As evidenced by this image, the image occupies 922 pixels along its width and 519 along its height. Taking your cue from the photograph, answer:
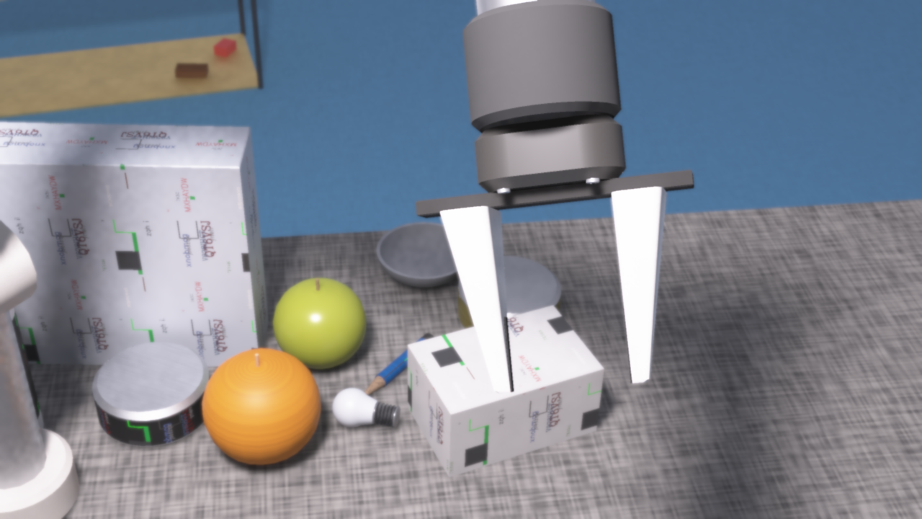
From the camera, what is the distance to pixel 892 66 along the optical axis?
284.4cm

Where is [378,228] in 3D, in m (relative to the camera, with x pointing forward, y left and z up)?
(2.268, 0.155, 0.059)

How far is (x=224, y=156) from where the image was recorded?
85.3 cm

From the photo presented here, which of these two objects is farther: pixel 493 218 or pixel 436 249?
pixel 436 249

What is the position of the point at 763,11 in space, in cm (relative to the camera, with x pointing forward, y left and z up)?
(306.8, -77.0, 63.0)

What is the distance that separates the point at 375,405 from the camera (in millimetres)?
891

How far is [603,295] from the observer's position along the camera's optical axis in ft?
3.411

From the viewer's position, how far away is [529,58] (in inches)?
17.30

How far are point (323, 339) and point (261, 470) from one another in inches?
4.31

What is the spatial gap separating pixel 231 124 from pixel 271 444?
181.2 centimetres

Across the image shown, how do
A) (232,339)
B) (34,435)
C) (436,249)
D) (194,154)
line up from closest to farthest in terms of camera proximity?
(34,435) → (194,154) → (232,339) → (436,249)

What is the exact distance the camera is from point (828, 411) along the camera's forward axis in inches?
36.65

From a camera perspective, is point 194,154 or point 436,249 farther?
point 436,249

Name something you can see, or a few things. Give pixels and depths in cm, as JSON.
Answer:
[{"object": "can", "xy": [151, 393], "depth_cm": 87.8}, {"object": "box", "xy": [503, 420], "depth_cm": 85.5}]

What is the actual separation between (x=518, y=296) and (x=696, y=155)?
5.273ft

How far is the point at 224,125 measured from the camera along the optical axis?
2.556m

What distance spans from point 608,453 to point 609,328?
14.5 centimetres

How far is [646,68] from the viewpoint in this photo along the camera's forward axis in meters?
2.805
